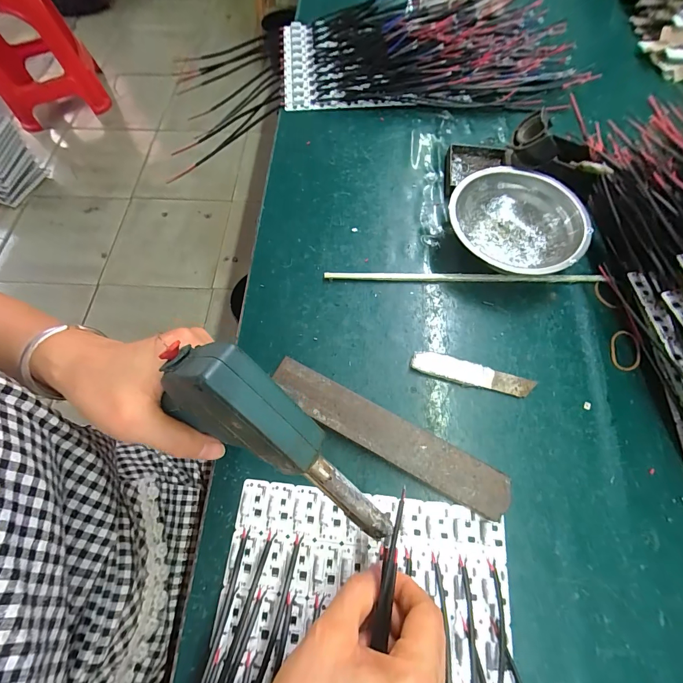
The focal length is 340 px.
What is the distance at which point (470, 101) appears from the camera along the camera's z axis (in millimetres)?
439

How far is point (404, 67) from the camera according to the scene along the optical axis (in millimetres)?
430

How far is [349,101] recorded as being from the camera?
0.43 meters

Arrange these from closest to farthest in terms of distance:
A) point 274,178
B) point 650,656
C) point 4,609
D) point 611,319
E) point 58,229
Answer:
point 4,609
point 650,656
point 611,319
point 274,178
point 58,229

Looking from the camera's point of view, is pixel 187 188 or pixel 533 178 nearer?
pixel 533 178

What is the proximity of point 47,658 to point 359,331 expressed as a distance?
284mm

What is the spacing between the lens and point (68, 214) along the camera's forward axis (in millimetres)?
1212

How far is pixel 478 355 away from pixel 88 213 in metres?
1.44

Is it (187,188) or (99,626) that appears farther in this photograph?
(187,188)

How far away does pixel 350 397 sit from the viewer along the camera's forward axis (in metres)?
0.28

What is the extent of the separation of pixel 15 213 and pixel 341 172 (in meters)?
1.42

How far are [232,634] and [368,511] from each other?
12.5 centimetres

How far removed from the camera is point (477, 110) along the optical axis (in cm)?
43.9

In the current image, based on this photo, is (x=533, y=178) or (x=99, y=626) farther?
(x=533, y=178)

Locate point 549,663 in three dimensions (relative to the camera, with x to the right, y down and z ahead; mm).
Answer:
(137, 213, 225)

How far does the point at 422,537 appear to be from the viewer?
25.2 centimetres

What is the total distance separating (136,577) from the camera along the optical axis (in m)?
0.26

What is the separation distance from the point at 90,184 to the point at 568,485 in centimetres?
162.4

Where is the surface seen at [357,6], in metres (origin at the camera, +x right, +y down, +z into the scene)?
(0.022, -0.462, 0.472)

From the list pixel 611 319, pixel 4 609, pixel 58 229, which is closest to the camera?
pixel 4 609

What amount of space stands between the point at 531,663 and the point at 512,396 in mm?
180

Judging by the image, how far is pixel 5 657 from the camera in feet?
0.53

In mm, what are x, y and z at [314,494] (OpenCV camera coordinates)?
(-21, 118, 262)
